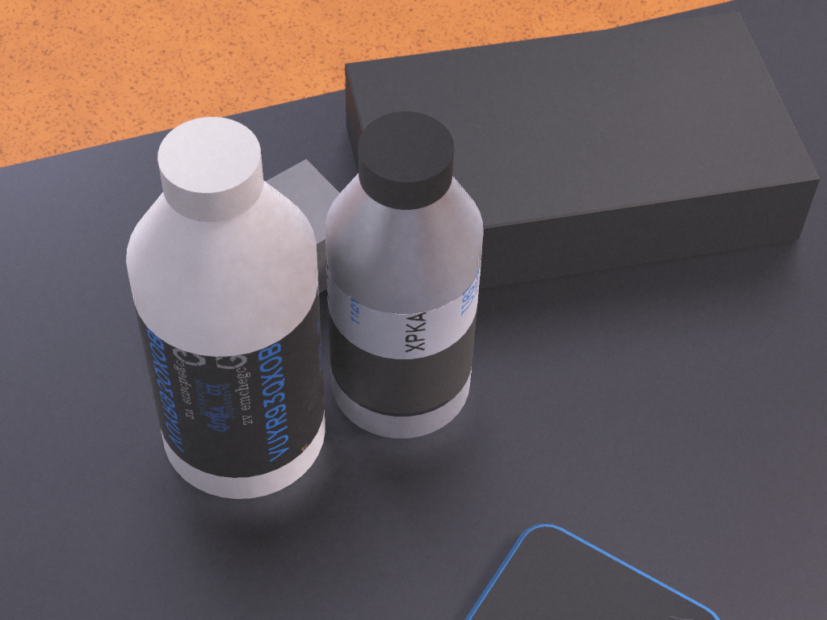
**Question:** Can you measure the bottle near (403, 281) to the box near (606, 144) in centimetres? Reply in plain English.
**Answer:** Straight-line distance, the bottle near (403, 281) to the box near (606, 144): 14.8 cm.

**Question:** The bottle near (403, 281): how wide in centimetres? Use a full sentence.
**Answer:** The bottle near (403, 281) measures 5.1 cm across.

